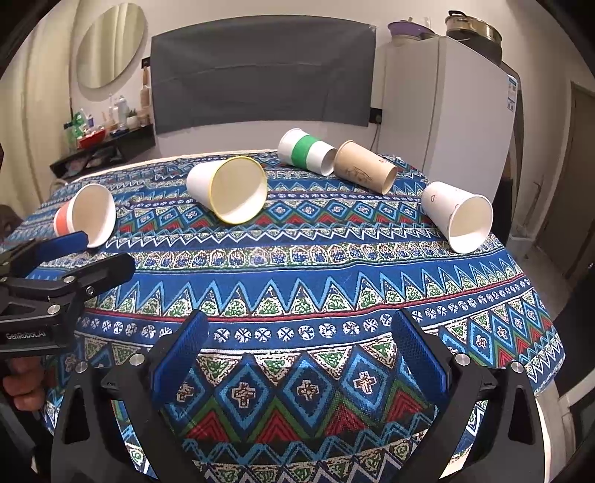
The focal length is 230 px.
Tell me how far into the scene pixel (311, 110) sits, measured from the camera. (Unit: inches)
39.2 inches
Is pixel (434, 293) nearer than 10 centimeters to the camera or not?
no
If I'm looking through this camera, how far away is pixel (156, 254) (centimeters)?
20.2 centimeters
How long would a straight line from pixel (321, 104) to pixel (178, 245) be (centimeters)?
107.4 centimeters
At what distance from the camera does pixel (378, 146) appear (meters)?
1.102 meters
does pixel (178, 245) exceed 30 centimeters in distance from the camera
no
